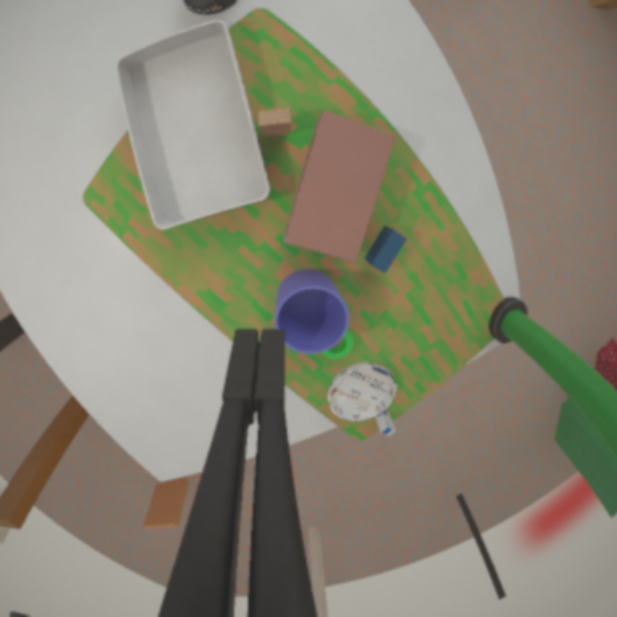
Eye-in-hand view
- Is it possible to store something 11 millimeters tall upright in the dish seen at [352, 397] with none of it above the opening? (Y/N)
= Y
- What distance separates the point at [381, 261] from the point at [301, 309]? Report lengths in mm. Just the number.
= 139
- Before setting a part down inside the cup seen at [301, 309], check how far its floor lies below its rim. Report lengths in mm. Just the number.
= 80
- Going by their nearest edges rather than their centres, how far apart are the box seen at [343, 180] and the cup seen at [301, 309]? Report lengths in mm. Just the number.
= 36
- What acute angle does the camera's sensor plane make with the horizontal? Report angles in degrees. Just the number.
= 24
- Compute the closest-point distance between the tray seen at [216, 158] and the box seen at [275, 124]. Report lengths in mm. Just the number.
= 7
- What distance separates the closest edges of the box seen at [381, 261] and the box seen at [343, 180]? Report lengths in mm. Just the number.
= 30
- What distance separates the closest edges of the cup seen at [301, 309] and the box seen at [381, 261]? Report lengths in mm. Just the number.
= 57
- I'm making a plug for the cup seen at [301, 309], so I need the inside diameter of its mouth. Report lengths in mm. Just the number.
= 86
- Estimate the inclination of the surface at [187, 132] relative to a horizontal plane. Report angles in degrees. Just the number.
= 0
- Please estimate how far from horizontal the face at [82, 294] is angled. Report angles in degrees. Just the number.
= 0
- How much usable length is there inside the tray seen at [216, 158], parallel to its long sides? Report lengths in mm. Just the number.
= 254
